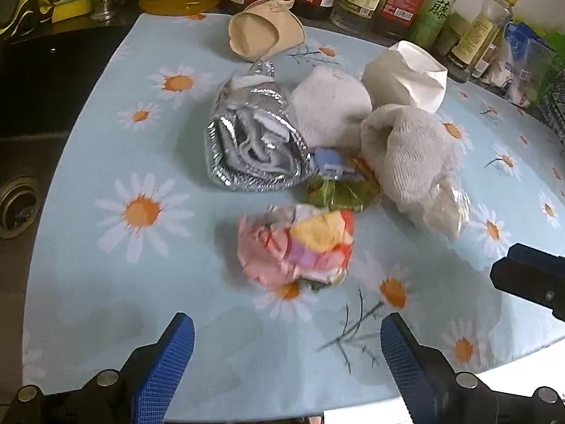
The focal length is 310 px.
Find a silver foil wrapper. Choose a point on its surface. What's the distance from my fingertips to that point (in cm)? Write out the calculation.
Where the fingertips would meet: pixel (289, 319), depth ≈ 13.1 cm
Silver foil wrapper: pixel (256, 150), depth ≈ 17.2 cm
Forward = object depth − fingertip depth = 17.2 − 13.1 = 4.1 cm
Right of the fingertips ≈ -1.9 cm
Down from the fingertips ≈ -8.6 cm
Total distance = √(forward² + right² + down²) = √(4.1² + (-1.9)² + (-8.6)²) = 9.7 cm
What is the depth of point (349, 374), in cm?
16.8
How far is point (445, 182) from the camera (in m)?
0.20
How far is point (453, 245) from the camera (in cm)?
23.2
